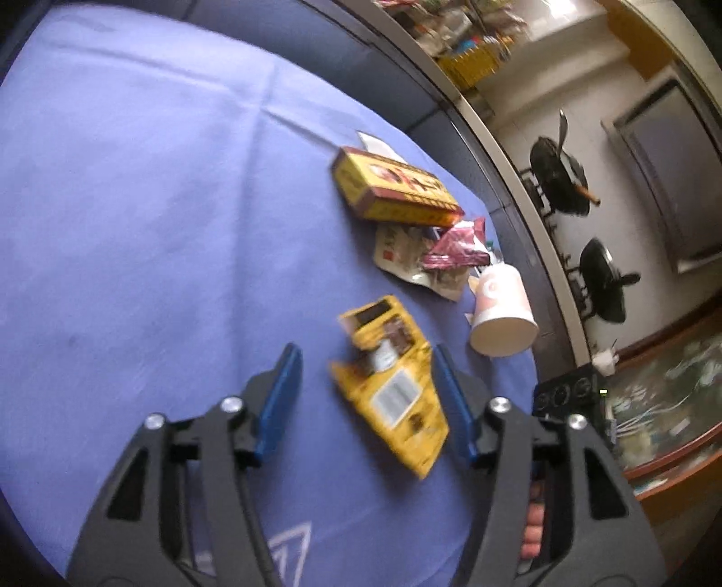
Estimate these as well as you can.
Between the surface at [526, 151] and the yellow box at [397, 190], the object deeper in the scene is the surface at [526, 151].
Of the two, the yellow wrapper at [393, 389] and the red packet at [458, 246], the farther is the red packet.
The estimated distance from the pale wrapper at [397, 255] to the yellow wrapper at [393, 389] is ten centimetres.
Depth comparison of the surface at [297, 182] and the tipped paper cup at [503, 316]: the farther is the tipped paper cup at [503, 316].
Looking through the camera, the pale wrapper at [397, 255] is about twenty-two centimetres away.
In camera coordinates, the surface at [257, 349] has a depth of eleven centimetres.
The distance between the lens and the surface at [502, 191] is sixty-eight centimetres.
